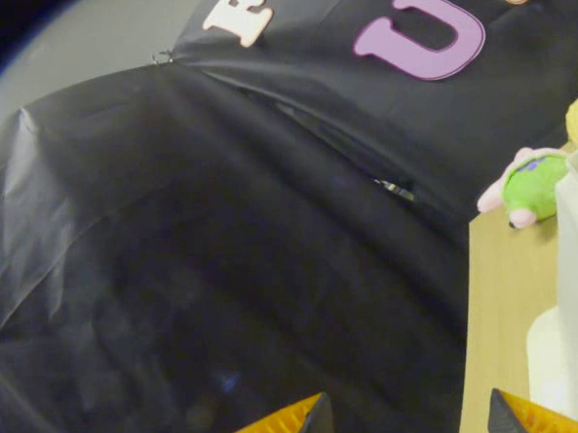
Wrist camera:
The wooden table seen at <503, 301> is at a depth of 0.407m.
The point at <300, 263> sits 0.660m from the camera.
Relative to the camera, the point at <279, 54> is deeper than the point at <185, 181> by 0.203m.
